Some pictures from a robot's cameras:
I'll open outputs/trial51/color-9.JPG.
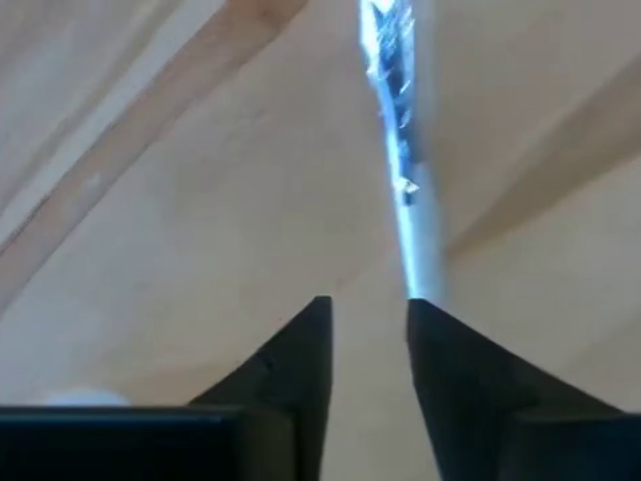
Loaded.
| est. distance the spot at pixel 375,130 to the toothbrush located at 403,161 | 14 mm |
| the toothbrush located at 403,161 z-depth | 146 mm |
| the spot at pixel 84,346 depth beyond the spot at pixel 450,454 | 87 mm |
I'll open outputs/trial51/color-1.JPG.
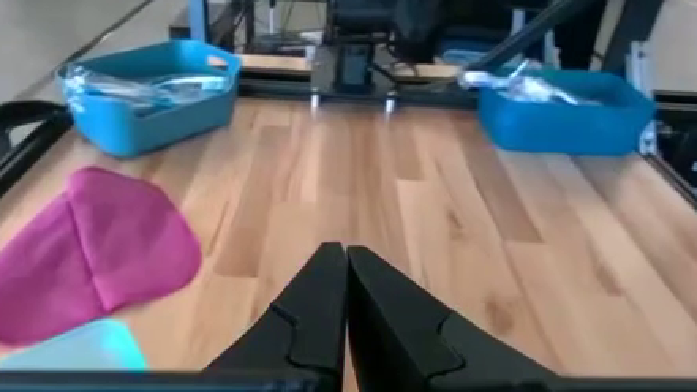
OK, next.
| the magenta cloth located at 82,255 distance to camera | 421 mm |
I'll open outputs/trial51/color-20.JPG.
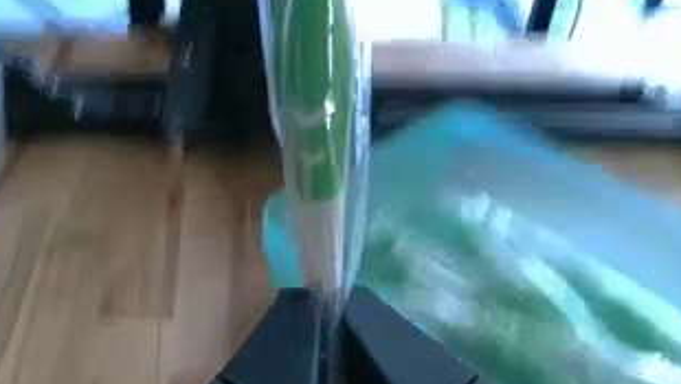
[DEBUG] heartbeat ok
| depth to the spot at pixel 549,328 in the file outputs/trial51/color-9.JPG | 176 mm |
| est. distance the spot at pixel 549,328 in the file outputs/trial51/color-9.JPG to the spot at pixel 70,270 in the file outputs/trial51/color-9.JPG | 185 mm |
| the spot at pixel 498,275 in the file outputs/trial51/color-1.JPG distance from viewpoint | 462 mm |
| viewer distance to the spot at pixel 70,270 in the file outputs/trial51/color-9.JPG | 150 mm |
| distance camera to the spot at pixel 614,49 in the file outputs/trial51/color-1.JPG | 720 mm |
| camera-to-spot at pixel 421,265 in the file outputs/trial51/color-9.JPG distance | 160 mm |
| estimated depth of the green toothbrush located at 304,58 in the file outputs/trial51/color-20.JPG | 97 mm |
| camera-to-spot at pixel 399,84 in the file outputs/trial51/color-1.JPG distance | 765 mm |
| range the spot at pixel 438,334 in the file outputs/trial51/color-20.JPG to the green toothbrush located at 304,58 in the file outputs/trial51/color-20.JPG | 317 mm |
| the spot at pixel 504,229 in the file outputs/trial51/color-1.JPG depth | 520 mm |
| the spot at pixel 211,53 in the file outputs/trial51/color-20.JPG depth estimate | 508 mm |
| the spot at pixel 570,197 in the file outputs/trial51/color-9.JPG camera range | 156 mm |
